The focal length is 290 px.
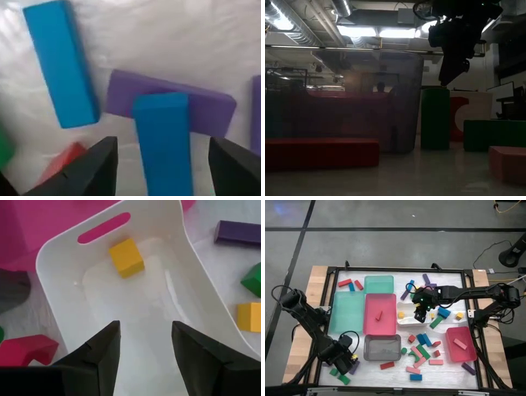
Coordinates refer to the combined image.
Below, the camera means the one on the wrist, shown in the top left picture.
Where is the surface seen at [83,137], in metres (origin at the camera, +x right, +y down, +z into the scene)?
(-0.033, 0.028, 0.199)

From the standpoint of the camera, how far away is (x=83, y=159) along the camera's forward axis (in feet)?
0.272

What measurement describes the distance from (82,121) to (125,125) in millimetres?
32

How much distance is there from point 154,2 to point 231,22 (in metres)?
0.047

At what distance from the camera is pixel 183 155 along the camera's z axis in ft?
0.537

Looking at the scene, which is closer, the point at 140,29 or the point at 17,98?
the point at 140,29

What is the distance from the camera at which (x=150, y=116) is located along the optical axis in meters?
0.157

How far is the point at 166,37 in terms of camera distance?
173 mm

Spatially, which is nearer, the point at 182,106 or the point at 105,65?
the point at 182,106

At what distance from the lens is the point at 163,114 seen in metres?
0.156

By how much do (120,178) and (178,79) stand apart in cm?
8.4

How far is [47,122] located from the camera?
19.8cm

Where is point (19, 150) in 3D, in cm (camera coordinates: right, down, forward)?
(-8.2, 3.9, 20.7)

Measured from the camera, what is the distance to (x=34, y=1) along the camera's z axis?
0.564 feet

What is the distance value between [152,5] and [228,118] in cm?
8.1

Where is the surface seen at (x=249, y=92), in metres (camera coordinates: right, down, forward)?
(0.075, -0.003, 0.180)

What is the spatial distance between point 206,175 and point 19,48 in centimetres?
15.2

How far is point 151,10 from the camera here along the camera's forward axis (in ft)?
0.551

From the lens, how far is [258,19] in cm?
16.5
